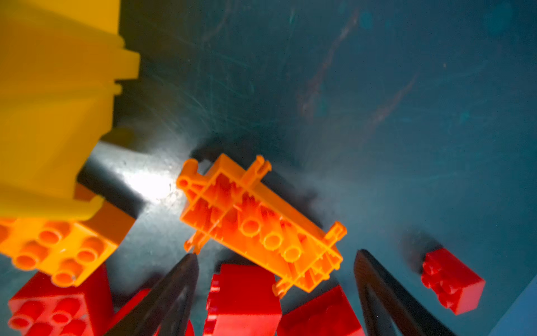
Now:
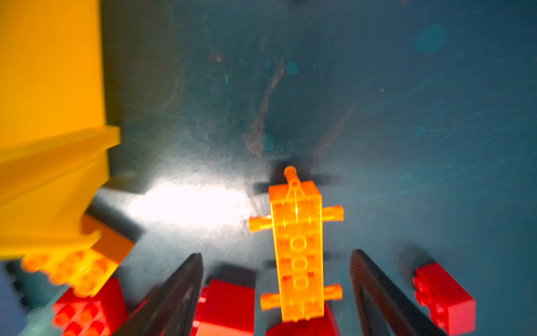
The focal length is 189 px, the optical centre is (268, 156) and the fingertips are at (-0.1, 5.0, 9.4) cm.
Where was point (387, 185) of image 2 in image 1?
[422, 169]
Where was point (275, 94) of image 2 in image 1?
[341, 48]
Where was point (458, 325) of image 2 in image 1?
[465, 304]
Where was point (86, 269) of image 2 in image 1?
[71, 250]
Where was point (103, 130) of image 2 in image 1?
[121, 45]
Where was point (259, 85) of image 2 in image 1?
[326, 34]
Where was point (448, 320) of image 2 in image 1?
[459, 300]
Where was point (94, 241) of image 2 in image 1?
[95, 209]
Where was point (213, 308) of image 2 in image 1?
[229, 296]
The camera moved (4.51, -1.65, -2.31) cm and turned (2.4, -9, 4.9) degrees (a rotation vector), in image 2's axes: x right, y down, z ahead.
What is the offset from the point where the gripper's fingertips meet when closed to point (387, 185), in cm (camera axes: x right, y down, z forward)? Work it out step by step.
Same point in image 1: (422, 169)
Lens distortion: small
Corrected for the turn = (422, 169) rotated by (-2.4, 9, -4.9) degrees = (481, 163)
Shift in x = 481 - 387 = 94 px
Pixels from centre = 481 - 268 = 213 px
Depth = (focal length * move right - pixels from centre * move ahead) / shift = (189 * 4.51 - 213 * (-2.31)) / 94 = (852.39 - (-492.03)) / 94 = 1344.42 / 94 = 14.3 cm
Right of the camera = (x - centre x) * depth / focal length = (387 - 268) * 14.3 / 189 = 9.0 cm
Down from the camera = (y - centre y) * depth / focal length = (185 - 156) * 14.3 / 189 = 2.2 cm
From the fingertips = (right, down, depth) - fingertips = (9.0, 2.2, 14.3) - (-0.1, 5.0, 9.4) = (9.1, -2.8, 4.9) cm
Would the fingertips close on that exact spot? no
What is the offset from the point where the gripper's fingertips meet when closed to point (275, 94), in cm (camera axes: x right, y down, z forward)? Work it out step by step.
Same point in image 1: (341, 48)
Lens distortion: small
Corrected for the turn = (341, 48) rotated by (-2.4, 9, -4.9) degrees = (365, 44)
Shift in x = 365 - 275 = 90 px
Pixels from centre = 365 - 268 = 97 px
Depth = (focal length * move right - pixels from centre * move ahead) / shift = (189 * 4.51 - 97 * (-2.31)) / 90 = (852.39 - (-224.07)) / 90 = 1076.46 / 90 = 12.0 cm
Right of the camera: about 0.4 cm
Down from the camera: about -3.7 cm
From the fingertips = (right, down, depth) - fingertips = (0.4, -3.7, 12.0) - (-0.1, 5.0, 9.4) = (0.5, -8.7, 2.6) cm
Would the fingertips close on that exact spot? no
